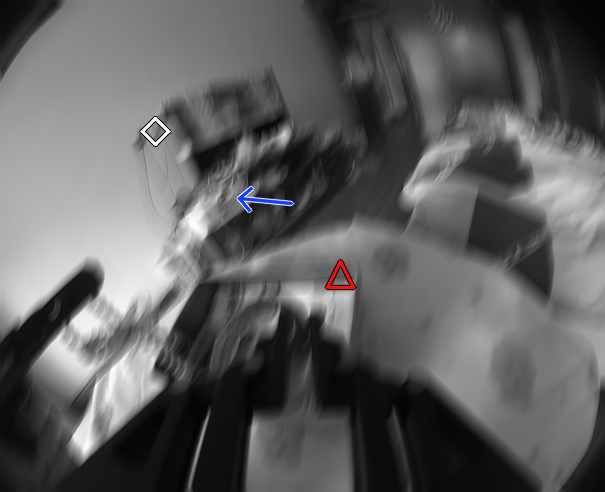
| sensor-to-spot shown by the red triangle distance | 23.0 centimeters. |
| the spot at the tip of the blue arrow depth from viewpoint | 120.4 centimeters. |
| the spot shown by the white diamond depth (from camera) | 109.8 centimeters. |
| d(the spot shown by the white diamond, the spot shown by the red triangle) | 149.8 centimeters. |
